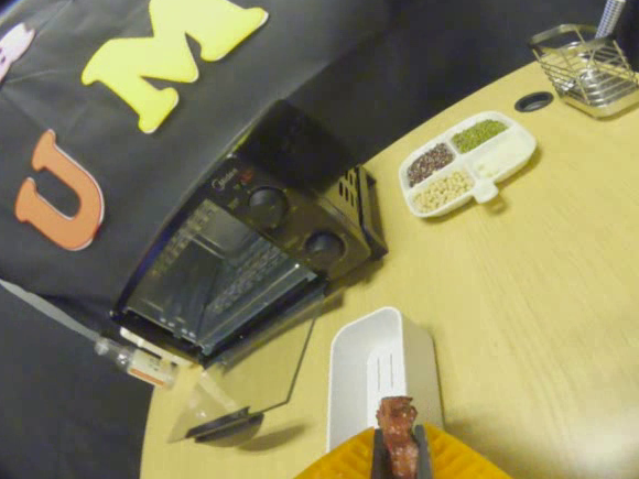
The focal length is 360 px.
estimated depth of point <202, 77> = 616 mm
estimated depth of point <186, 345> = 489 mm
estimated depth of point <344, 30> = 547 mm
